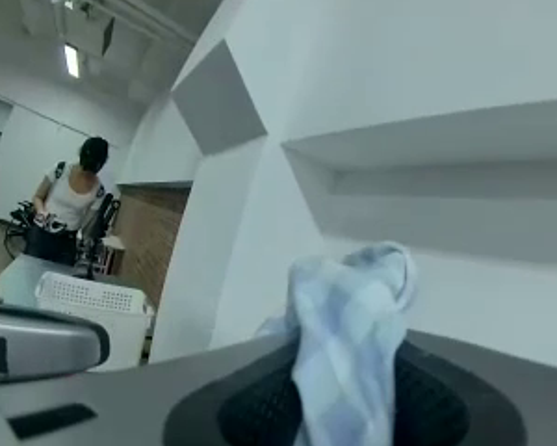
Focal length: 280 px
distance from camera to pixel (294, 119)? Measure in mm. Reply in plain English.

In camera coordinates, pixel (294, 119) has a depth of 510 mm.

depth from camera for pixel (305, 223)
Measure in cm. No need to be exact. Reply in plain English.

From the viewpoint of this photo, pixel (305, 223) is 58 cm away.

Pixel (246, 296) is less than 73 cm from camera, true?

Yes

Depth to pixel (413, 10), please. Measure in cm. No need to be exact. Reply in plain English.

Looking through the camera, pixel (413, 10) is about 33 cm away.

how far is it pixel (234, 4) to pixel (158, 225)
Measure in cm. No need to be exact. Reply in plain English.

From pixel (234, 4) to pixel (158, 225) it is 160 cm.

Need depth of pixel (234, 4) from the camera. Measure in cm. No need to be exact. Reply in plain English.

Pixel (234, 4) is at a depth of 53 cm.

